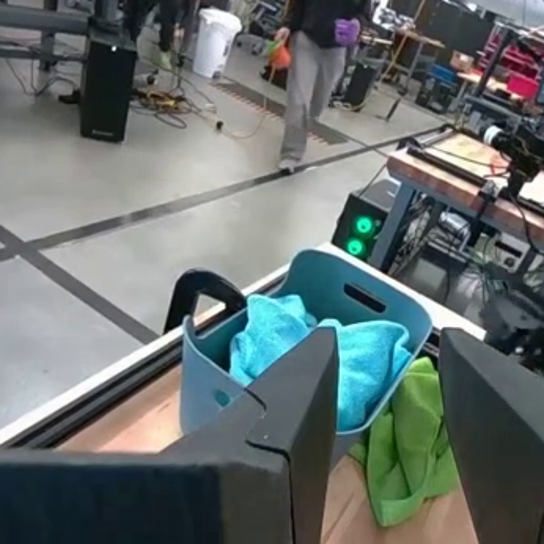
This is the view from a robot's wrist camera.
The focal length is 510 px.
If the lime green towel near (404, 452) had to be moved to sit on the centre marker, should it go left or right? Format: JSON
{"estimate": "left"}
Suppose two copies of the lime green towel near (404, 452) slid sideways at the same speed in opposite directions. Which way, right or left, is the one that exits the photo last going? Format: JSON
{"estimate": "left"}
